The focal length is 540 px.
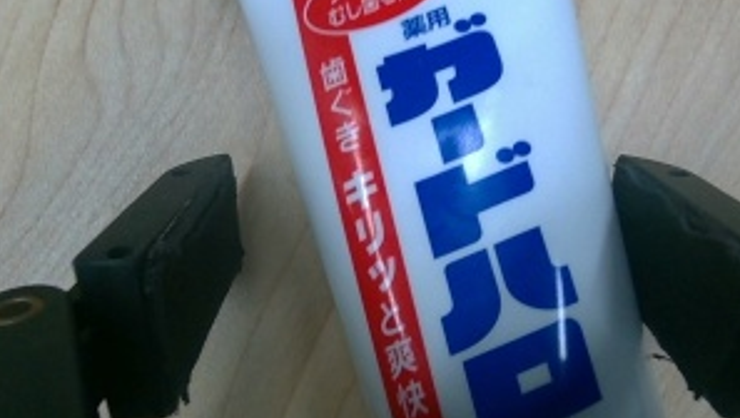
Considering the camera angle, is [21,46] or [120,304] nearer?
[120,304]

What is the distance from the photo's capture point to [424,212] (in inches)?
3.25

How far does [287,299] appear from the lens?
10.5 centimetres

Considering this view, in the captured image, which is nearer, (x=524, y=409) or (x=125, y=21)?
(x=524, y=409)

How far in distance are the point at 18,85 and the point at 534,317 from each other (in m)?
0.105

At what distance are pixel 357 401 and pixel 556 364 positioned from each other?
0.039 m

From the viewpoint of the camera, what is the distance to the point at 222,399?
4.14 inches

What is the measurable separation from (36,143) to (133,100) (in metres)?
0.021

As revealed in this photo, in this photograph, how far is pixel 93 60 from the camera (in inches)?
4.17

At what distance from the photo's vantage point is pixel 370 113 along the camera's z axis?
8.2 cm

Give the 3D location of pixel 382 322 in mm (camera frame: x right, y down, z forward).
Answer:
(2, 18, 84)

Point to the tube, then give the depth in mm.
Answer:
(464, 237), 83 mm

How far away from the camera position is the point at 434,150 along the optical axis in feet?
0.269

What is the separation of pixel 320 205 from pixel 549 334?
41 millimetres

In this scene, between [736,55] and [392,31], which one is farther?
[736,55]

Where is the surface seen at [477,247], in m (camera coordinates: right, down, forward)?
(0.017, 0.006, 0.083)

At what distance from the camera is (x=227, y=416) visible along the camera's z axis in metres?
0.105

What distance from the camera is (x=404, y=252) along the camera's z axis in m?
0.083
